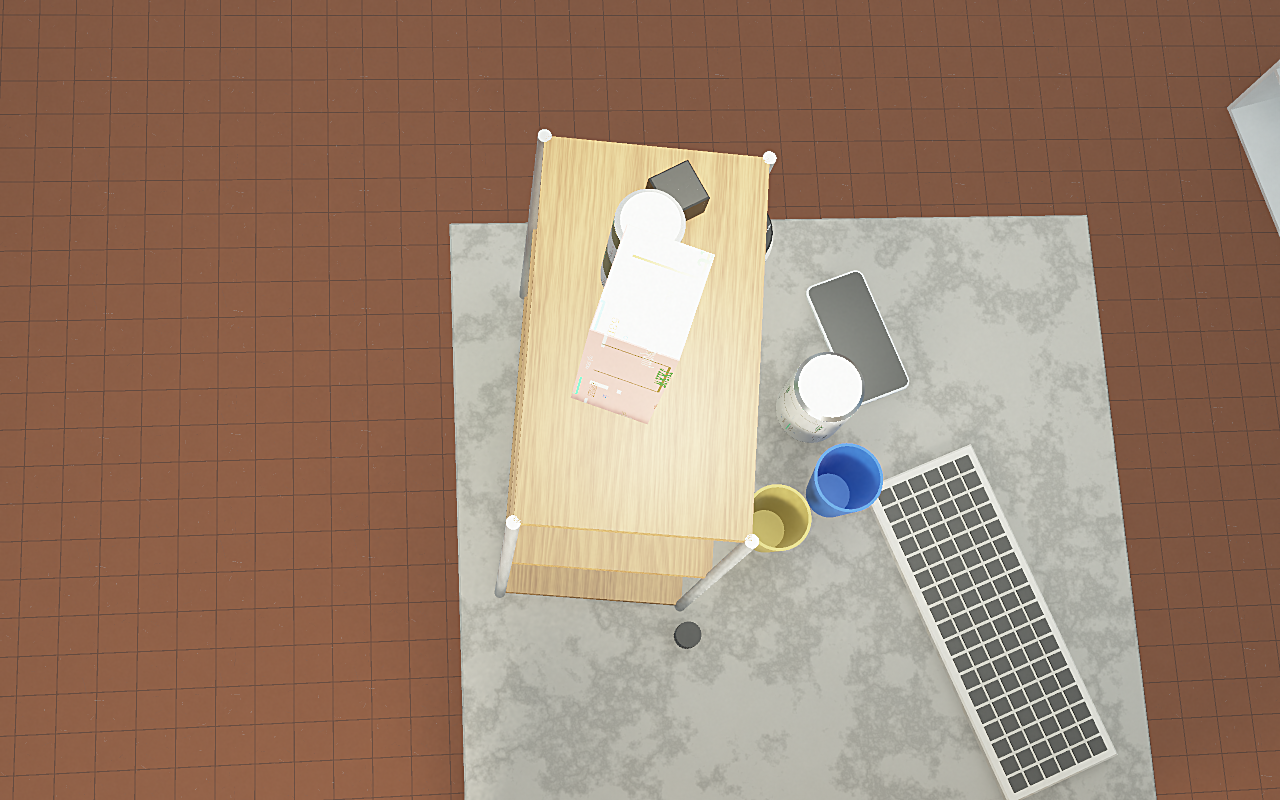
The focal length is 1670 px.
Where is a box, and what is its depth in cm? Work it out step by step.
Pixel: (641, 323)
Edge pixels: (597, 310), (685, 341)
Size in the image = sqrt((685 - 597)^2 + (341 - 310)^2) = 93 px
Real size: about 6.4 cm
Distance = focal length * real size / size in the image = 1670 * 6.4 / 93 = 114.9 cm
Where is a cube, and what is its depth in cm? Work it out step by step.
Pixel: (682, 188)
Edge pixels: (665, 171), (691, 217)
Size in the image = sqrt((691 - 665)^2 + (217 - 171)^2) = 53 px
Real size: about 4.2 cm
Distance = focal length * real size / size in the image = 1670 * 4.2 / 53 = 132.3 cm
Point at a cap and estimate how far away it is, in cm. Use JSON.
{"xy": [687, 635], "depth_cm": 171.8}
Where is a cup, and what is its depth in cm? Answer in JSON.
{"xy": [780, 518], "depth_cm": 177.1}
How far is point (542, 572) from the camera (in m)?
1.725
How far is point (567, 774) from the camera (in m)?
1.691
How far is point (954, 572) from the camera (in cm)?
176.5
